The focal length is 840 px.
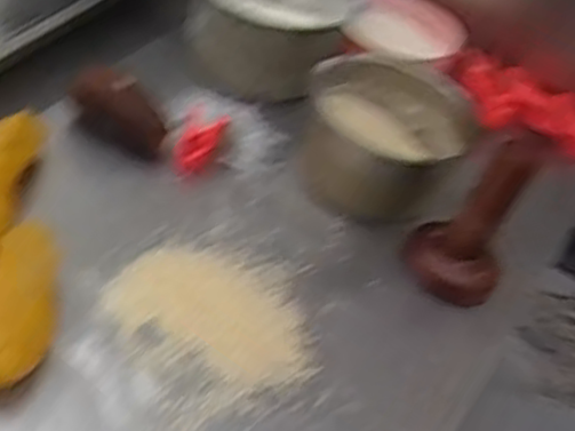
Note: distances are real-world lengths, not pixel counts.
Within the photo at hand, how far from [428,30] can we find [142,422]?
1.707ft

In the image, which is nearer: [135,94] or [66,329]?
[66,329]

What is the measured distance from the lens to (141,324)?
550mm

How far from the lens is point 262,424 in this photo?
0.522m

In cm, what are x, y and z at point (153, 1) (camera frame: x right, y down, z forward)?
(-13.1, -21.1, 81.0)

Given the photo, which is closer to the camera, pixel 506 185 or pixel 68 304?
pixel 68 304

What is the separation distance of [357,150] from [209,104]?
0.151m

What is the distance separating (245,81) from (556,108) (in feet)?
0.959

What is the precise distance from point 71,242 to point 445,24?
463 millimetres

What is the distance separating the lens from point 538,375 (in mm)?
1684

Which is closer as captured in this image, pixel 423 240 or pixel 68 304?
pixel 68 304

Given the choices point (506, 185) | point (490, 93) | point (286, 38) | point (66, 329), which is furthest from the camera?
point (490, 93)

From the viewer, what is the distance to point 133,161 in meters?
0.659

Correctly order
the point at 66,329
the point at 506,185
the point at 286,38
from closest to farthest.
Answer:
the point at 66,329 < the point at 506,185 < the point at 286,38

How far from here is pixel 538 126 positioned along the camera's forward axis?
0.833 m

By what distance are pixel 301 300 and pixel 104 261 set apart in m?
0.142

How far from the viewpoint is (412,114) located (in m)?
0.748

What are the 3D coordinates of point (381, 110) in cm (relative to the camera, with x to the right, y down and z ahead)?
(7.9, -9.1, 74.7)

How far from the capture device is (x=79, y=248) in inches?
22.46

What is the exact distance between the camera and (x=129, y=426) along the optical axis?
0.499 metres

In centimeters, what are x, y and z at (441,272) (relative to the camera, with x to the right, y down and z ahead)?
(11.3, 4.2, 65.8)

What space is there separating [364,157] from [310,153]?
4.1 centimetres

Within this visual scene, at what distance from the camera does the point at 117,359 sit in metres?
0.525
